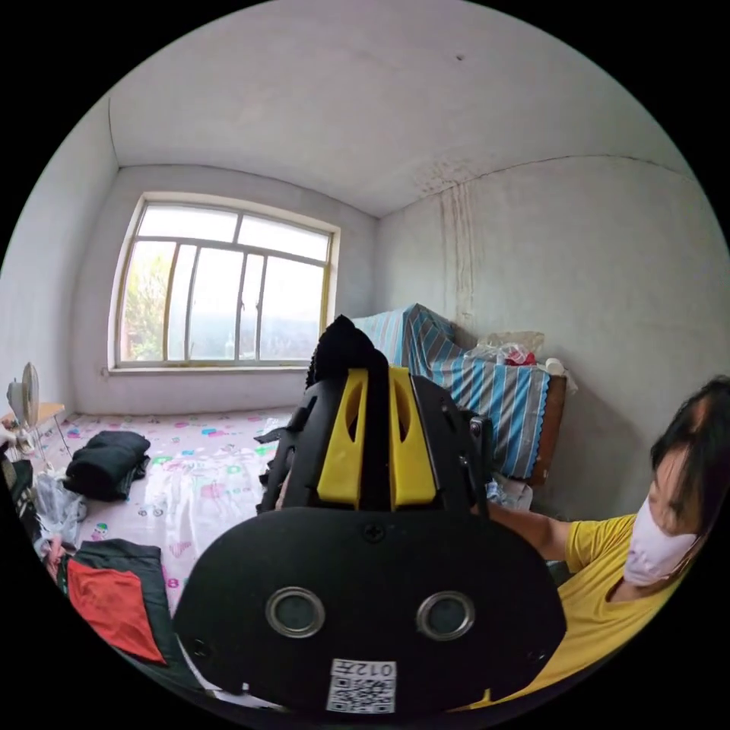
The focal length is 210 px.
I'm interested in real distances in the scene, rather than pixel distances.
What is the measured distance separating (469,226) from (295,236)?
7.511ft

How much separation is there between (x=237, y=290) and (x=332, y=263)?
4.583 feet

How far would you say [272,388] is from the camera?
247.1 centimetres

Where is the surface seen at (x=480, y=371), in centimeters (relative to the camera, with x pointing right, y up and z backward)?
(76.5, -0.2, -132.7)

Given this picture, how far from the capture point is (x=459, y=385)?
1.449 m

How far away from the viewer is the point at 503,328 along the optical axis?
178.2 centimetres

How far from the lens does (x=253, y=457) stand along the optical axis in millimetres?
1331

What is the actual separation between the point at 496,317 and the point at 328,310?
219.6 centimetres

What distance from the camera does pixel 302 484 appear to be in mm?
63

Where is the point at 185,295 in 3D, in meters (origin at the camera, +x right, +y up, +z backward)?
(-2.142, 0.888, -1.882)

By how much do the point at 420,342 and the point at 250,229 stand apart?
2592 millimetres

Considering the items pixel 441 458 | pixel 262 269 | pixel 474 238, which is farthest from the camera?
pixel 262 269

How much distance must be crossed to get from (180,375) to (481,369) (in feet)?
9.296

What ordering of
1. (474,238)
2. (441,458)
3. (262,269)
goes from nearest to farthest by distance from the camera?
1. (441,458)
2. (474,238)
3. (262,269)

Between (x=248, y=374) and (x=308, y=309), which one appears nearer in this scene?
(x=248, y=374)

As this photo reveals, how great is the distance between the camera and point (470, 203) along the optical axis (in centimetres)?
187.5

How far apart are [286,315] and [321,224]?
1.436 metres

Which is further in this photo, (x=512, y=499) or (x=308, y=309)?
(x=308, y=309)

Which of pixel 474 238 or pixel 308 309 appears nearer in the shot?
pixel 474 238

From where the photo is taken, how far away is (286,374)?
101.24 inches

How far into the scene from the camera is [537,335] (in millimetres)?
1404

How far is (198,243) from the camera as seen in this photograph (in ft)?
6.033

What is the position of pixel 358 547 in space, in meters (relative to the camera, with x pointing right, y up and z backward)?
(-0.002, -0.044, -0.043)
